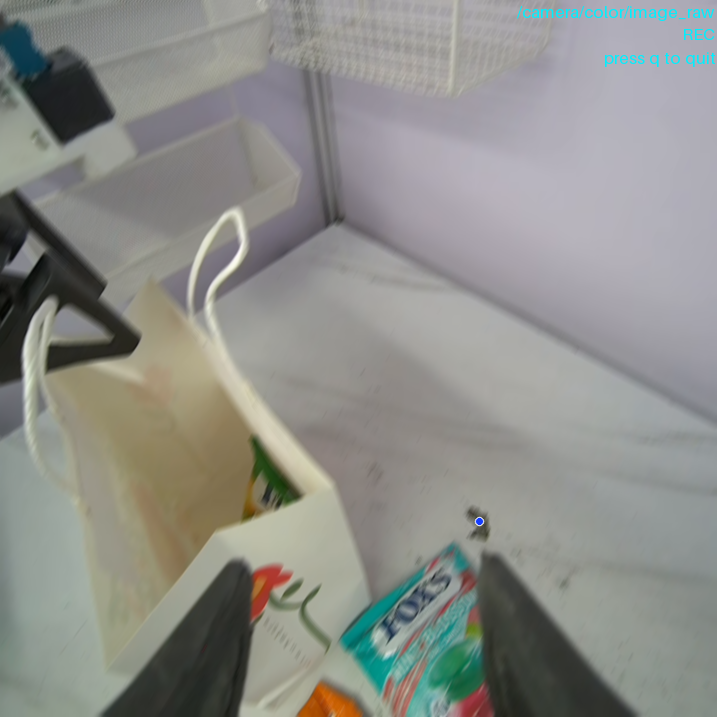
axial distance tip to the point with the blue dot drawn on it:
0.238 meters
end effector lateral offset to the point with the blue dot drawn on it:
right: 0.131 meters
